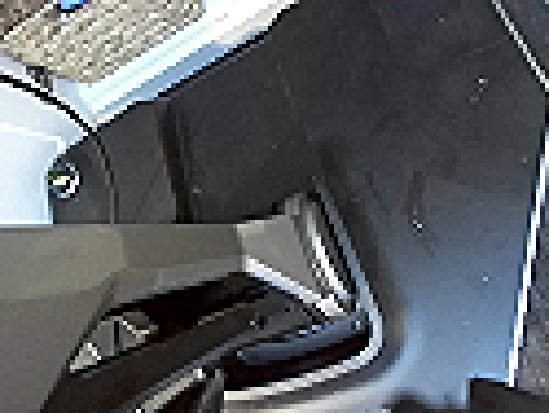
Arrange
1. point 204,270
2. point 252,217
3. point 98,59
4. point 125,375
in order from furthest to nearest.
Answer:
point 98,59, point 252,217, point 204,270, point 125,375

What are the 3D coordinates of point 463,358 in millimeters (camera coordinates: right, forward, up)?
(172, 343, -138)

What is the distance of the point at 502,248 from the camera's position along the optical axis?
342mm

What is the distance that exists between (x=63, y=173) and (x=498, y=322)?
587 millimetres

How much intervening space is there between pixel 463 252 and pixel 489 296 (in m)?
0.044

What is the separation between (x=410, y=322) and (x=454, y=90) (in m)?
0.235

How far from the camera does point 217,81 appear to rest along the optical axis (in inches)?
22.03

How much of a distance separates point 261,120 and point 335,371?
31.5cm

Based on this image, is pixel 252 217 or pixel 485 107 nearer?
pixel 485 107

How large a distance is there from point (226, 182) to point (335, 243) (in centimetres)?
19.9

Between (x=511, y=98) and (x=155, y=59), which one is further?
(x=155, y=59)

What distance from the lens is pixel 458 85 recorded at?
38.0cm

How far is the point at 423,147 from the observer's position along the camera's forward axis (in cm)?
38.5

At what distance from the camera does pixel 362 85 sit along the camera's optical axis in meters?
0.422

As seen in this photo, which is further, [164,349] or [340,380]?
[340,380]

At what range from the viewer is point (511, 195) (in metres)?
0.346

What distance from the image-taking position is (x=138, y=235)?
0.174 metres

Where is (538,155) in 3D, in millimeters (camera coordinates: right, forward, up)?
(241, 343, 46)

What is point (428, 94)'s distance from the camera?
0.391 meters

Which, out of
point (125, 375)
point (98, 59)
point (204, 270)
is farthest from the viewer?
point (98, 59)

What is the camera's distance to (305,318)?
342 mm

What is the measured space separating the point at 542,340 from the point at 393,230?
41.1 cm

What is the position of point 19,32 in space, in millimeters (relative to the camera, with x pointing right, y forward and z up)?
(-431, 658, 294)
